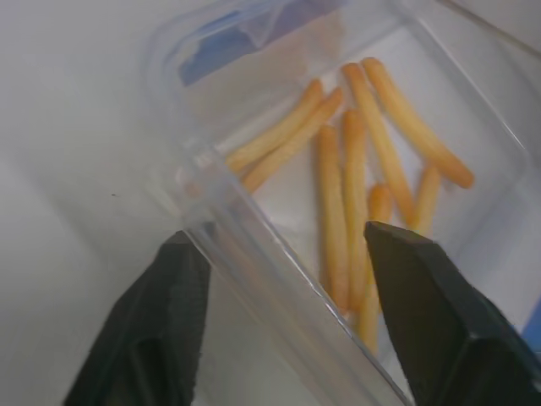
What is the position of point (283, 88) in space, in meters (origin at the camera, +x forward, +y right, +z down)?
(0.165, 0.006, -0.057)

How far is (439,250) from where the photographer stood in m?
0.074

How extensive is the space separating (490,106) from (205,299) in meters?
0.208

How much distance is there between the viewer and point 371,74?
17.8 centimetres

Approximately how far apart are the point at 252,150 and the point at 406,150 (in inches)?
3.47

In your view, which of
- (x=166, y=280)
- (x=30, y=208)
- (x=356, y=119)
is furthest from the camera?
(x=356, y=119)

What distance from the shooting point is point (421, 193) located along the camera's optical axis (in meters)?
0.173

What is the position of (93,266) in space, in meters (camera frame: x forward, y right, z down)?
(0.118, -0.063, 0.022)

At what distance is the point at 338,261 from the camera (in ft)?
0.467

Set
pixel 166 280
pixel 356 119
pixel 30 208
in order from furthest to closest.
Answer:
pixel 356 119 > pixel 30 208 > pixel 166 280

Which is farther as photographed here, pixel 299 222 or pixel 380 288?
pixel 299 222

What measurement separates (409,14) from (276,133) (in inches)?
5.13

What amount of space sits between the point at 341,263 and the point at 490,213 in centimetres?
10.4

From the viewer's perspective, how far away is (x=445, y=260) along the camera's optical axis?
2.80 inches

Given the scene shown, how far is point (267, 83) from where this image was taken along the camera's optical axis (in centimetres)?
16.3

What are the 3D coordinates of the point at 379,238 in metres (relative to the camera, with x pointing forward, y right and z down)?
(0.096, 0.031, 0.010)

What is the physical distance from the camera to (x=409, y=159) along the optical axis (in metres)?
0.179

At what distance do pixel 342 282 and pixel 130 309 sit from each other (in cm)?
9.5

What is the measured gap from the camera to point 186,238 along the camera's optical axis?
3.42 inches

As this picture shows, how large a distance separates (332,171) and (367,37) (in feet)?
0.304

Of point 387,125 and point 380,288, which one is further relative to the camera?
point 387,125

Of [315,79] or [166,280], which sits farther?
[315,79]

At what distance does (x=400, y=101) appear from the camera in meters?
0.177
